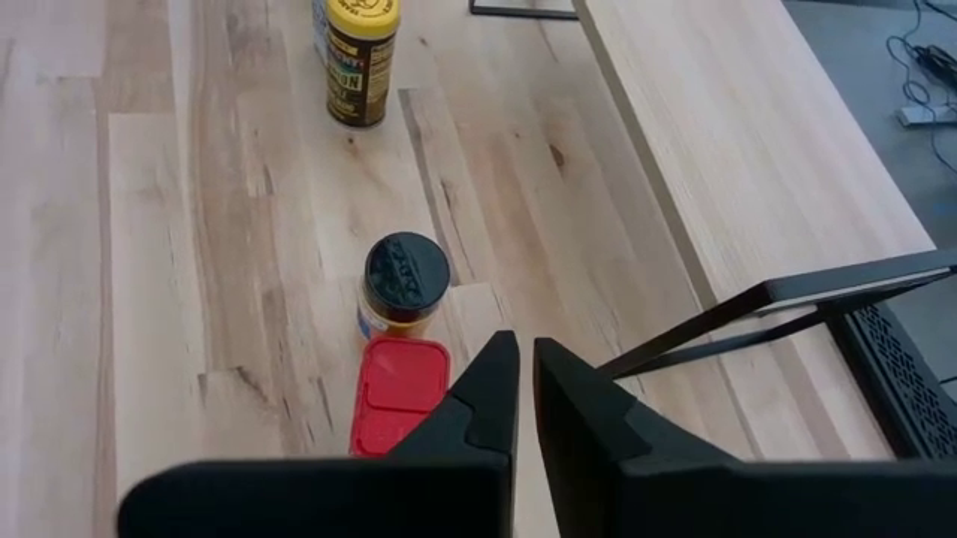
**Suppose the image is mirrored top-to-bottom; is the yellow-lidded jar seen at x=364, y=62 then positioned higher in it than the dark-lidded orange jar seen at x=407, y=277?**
No

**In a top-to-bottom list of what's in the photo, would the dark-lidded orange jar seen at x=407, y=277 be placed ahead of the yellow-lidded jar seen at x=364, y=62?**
No

